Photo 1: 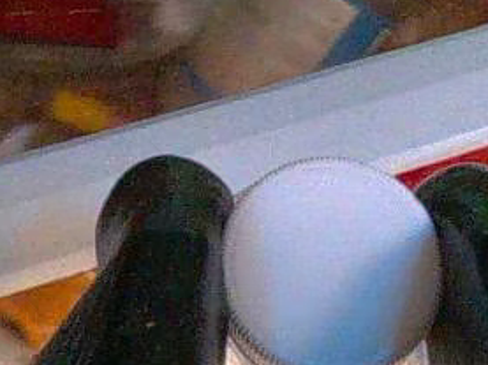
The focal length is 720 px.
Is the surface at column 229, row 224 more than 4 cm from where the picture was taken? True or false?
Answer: True.
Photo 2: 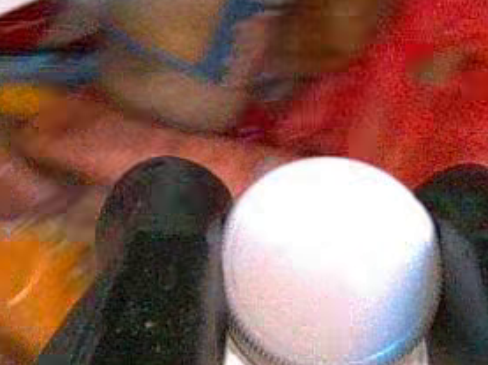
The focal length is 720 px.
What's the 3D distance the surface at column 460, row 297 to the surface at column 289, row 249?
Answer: 2.0 cm.
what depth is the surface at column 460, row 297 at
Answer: 7.8 cm.
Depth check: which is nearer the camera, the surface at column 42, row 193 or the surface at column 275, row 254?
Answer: The surface at column 275, row 254.
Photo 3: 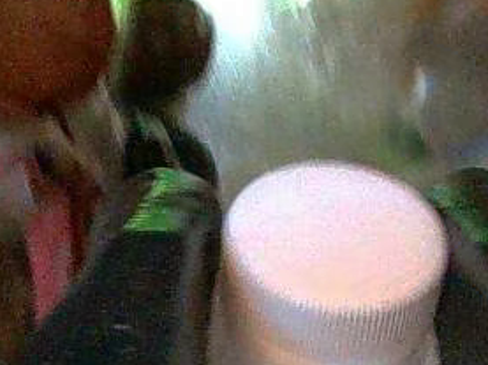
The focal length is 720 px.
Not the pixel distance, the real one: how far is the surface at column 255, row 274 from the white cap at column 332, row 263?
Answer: 0.9 cm.
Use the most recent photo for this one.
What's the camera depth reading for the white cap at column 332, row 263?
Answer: 8.4 cm.
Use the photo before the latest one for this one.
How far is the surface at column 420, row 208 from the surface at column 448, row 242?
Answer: 0.6 cm.
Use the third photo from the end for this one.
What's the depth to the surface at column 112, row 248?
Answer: 8.6 cm.
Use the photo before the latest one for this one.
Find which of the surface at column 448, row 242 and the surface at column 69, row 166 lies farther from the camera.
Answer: The surface at column 69, row 166.
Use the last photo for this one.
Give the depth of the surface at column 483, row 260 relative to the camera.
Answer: 7.7 cm.
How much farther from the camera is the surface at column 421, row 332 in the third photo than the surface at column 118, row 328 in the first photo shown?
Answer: 2.0 cm.
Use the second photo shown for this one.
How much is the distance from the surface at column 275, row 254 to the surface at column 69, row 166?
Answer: 27.9 cm.
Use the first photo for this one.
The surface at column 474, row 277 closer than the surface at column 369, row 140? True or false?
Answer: True.
